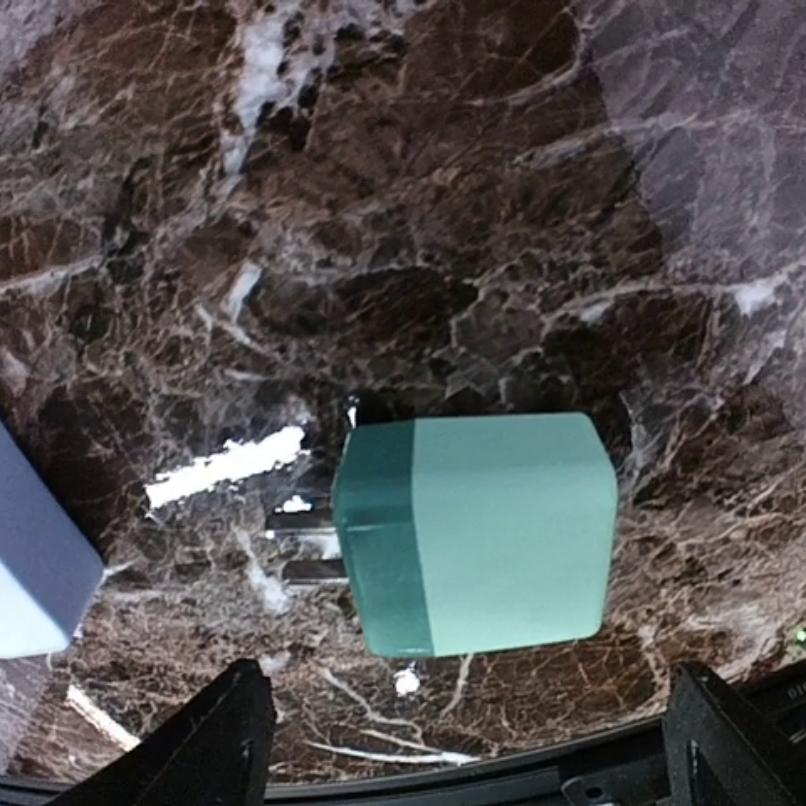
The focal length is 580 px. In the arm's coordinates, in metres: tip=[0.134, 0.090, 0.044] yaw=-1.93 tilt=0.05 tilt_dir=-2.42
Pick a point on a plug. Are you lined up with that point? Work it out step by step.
Plug: at (476, 534)
Spot straight below the gripper: (469, 661)
Offset right in the image: about 0.002 m
Offset up in the image: about 0.033 m
Image right, in the arm's axes = (cos(yaw), sin(yaw)) = (cos(-1.93), sin(-1.93)) = (-0.352, -0.936)
Image up, in the arm's axes = (-sin(yaw), cos(yaw)) = (0.936, -0.352)
Move = offset right * image right + offset up * image up = 0.002 * (-0.352, -0.936) + 0.033 * (0.936, -0.352) = (0.030, -0.013) m
New position = tip + move = (0.134, 0.090) + (0.030, -0.013) = (0.164, 0.077) m
Length of the move = sqrt(0.030^2 + (-0.013)^2) = 0.033 m
Lined up (within 0.02 m)? 0.033 >= 0.02, so no
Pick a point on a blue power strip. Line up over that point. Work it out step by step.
Blue power strip: at (7, 538)
Spot straight below the gripper: (469, 661)
Offset right in the image: about -0.098 m
Offset up in the image: about 0.022 m
Image right, in the arm's axes = (cos(yaw), sin(yaw)) = (cos(-1.93), sin(-1.93)) = (-0.352, -0.936)
Image up, in the arm's axes = (-sin(yaw), cos(yaw)) = (0.936, -0.352)
Move = offset right * image right + offset up * image up = -0.098 * (-0.352, -0.936) + 0.022 * (0.936, -0.352) = (0.055, 0.084) m
New position = tip + move = (0.134, 0.090) + (0.055, 0.084) = (0.189, 0.174) m
Length of the move = sqrt(0.055^2 + 0.084^2) = 0.100 m
Lined up to begin with (within 0.02 m)? 0.100 >= 0.02, so no
